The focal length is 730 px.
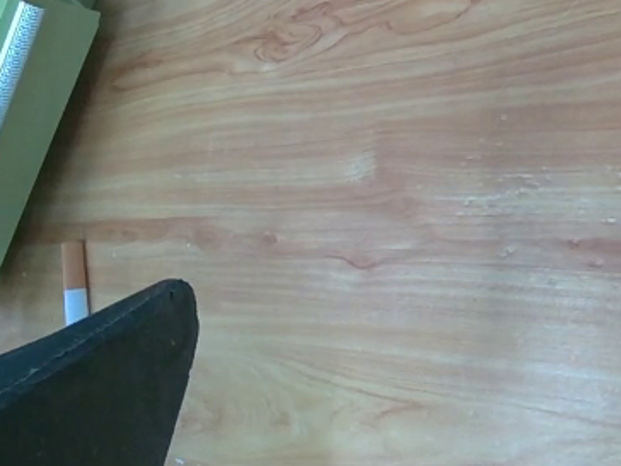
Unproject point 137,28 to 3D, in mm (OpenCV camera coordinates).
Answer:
(-102, -124, 462)

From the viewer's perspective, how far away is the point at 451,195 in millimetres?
310

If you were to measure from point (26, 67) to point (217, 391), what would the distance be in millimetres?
207

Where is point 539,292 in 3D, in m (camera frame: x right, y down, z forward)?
(0.091, 0.024, 0.282)

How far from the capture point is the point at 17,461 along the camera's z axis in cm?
9.6

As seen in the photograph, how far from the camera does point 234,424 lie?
39.9cm

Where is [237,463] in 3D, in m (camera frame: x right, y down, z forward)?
(-0.036, 0.120, 0.397)

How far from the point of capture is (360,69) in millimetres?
346

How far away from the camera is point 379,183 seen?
1.106 ft

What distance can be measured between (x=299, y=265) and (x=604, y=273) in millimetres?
156

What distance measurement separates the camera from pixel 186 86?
0.430 m

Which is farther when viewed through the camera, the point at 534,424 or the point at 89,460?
the point at 534,424

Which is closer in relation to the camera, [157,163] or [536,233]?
[536,233]

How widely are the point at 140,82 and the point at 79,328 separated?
359mm

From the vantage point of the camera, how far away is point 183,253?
1.406ft

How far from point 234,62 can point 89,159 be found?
0.455 feet

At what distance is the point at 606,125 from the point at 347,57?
0.445ft

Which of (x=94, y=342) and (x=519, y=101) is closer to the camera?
(x=94, y=342)

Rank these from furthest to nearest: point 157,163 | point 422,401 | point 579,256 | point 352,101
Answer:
point 157,163
point 352,101
point 422,401
point 579,256

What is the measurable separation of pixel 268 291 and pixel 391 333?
3.12 inches

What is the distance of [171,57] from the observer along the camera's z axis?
440mm

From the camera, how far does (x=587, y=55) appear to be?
0.882ft

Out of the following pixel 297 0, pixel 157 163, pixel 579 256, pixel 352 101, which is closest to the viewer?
pixel 579 256
